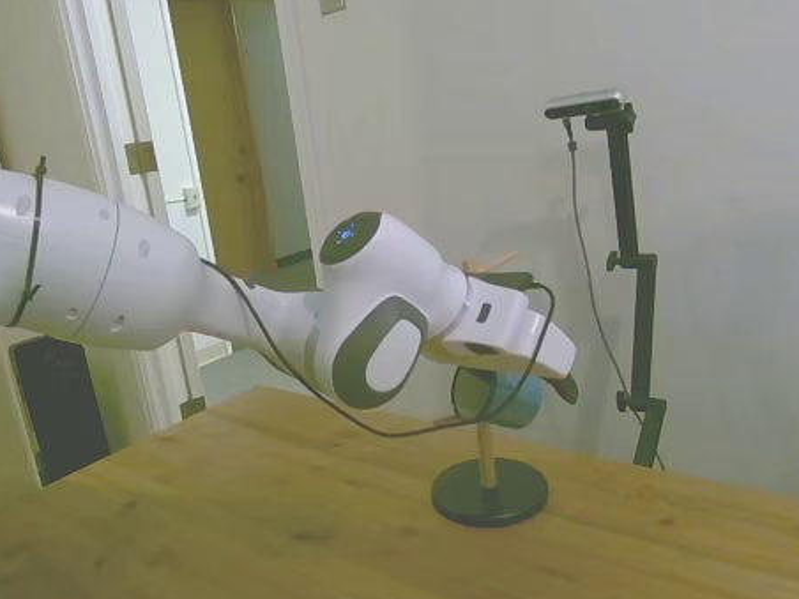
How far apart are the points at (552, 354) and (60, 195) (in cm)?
45.8
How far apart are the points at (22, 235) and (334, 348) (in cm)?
27.4
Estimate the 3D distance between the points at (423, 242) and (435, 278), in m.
0.035
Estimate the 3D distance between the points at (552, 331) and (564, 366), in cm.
3.9
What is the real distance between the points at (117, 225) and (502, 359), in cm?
41.7
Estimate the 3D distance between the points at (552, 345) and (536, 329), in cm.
2.4
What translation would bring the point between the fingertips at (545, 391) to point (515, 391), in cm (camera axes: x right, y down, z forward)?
-3.0, 0.3, 2.7
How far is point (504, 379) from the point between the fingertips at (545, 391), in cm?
5.0
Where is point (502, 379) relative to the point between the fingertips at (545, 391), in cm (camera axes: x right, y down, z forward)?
-4.9, -1.4, 1.2
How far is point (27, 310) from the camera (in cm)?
44.9
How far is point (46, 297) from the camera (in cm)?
44.8
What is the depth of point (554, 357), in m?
0.673
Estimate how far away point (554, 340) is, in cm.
67.3
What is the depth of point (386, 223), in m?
0.625
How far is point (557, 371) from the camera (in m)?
0.678
